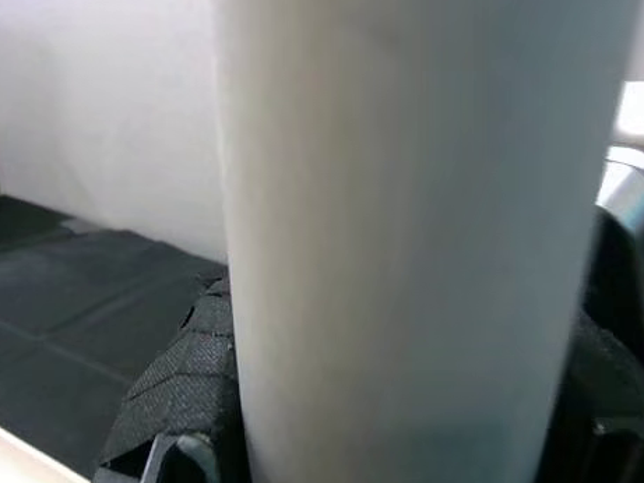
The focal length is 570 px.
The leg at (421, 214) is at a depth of 2.1 inches.
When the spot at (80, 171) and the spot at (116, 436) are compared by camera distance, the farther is the spot at (80, 171).
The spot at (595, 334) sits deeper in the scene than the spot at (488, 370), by 0.8 inches.
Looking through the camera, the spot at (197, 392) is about 2.6 inches away.
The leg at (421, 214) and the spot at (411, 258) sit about 0.2 inches from each other.
